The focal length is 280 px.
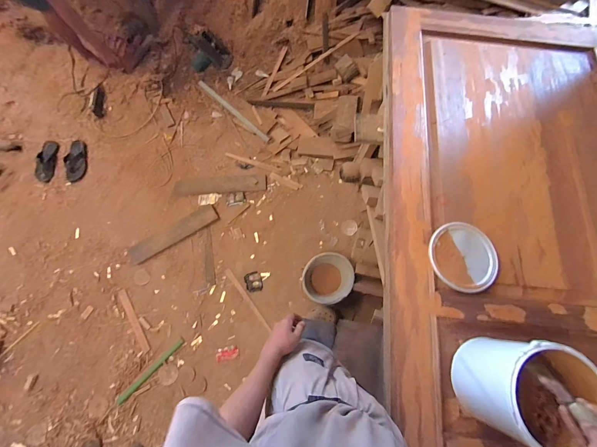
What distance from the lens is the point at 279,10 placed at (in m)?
1.84

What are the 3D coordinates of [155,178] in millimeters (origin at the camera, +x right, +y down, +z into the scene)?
(-902, -283, 1767)

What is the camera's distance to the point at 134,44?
193.2 cm

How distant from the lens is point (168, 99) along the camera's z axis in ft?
6.41

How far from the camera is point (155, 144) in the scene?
1.82 m

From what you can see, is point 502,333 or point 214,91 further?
point 214,91

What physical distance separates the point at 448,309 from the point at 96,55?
8.121 ft

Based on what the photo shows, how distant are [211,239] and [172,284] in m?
0.33

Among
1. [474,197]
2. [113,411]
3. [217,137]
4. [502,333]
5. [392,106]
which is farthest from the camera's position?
[217,137]

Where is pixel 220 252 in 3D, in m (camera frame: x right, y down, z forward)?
(-0.450, 0.169, 1.624)

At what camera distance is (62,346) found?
147.1 cm

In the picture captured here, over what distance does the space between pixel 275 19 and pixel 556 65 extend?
1.59 meters

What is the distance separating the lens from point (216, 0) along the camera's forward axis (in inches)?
76.45

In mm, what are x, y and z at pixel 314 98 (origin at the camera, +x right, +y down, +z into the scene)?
(100, -807, 1803)

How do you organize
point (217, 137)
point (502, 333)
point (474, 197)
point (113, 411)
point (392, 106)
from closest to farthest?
point (502, 333) → point (474, 197) → point (392, 106) → point (113, 411) → point (217, 137)

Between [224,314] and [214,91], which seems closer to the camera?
[224,314]

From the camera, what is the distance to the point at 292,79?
1.84 m

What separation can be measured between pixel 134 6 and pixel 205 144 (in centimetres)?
124.3

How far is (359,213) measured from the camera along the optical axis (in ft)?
5.28

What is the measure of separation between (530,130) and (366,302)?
973 mm

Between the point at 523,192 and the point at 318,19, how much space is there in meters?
1.70

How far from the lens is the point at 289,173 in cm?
175.8

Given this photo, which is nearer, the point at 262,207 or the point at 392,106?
the point at 392,106
